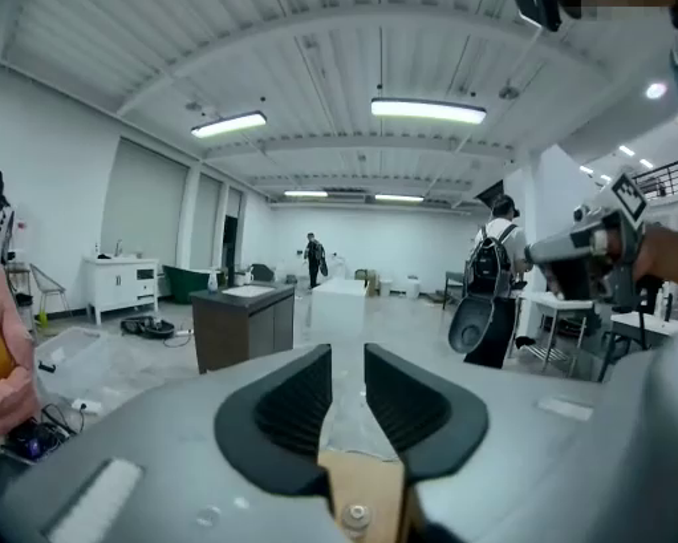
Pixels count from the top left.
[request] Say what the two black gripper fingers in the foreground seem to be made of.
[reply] They seem to be made of black rubber or soft plastic.
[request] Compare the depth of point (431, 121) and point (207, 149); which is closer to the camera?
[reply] point (431, 121)
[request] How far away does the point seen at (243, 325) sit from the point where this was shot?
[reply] approx. 1.17 m
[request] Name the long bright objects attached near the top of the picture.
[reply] They are ceiling light fixtures.
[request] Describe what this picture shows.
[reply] A gripper with two black fingers points into a large white room with scattered furniture, a cabinet with a sink, and a few people, including one wearing a backpack.
